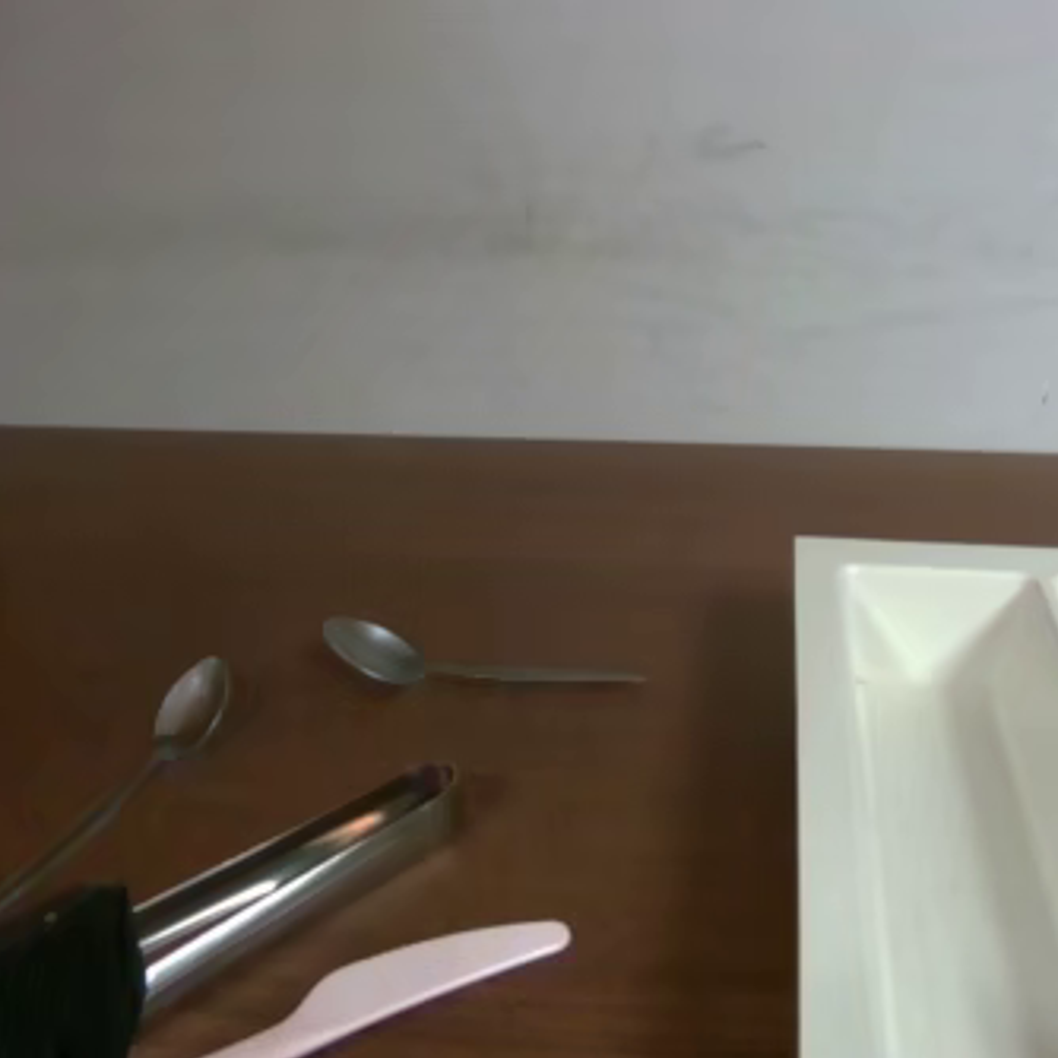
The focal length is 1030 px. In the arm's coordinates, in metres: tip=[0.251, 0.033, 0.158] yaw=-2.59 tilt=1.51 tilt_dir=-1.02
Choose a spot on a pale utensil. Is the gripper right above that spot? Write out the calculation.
Pale utensil: at (419, 970)
Where the gripper would land: below the image
Error right in the image ≈ -0.063 m
Error up in the image ≈ 0.134 m
Image right, in the arm's axes = (cos(yaw), sin(yaw)) = (cos(-2.59), sin(-2.59)) = (-0.852, -0.524)
Image up, in the arm's axes = (-sin(yaw), cos(yaw)) = (0.524, -0.852)
Move = error right · image right + error up · image up = -0.063 · (-0.852, -0.524) + 0.134 · (0.524, -0.852) = (0.124, -0.081) m
Goal = tip + move = (0.251, 0.033) + (0.124, -0.081) = (0.375, -0.048) m
Distance to move = √(0.124² + (-0.081)²) = 0.148 m
Lined up (within 0.02 m)? 0.148 ≥ 0.02, so no
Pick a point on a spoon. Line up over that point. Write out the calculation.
Spoon: at (362, 644)
Where the gripper would land: below the image
Error right in the image ≈ -0.112 m
Error up in the image ≈ 0.286 m
Image right, in the arm's axes = (cos(yaw), sin(yaw)) = (cos(-2.59), sin(-2.59)) = (-0.852, -0.524)
Image up, in the arm's axes = (-sin(yaw), cos(yaw)) = (0.524, -0.852)
Move = error right · image right + error up · image up = -0.112 · (-0.852, -0.524) + 0.286 · (0.524, -0.852) = (0.245, -0.185) m
Goal = tip + move = (0.251, 0.033) + (0.245, -0.185) = (0.496, -0.152) m
Distance to move = √(0.245² + (-0.185)²) = 0.307 m
Already lined up (within 0.02 m)? 0.307 ≥ 0.02, so no
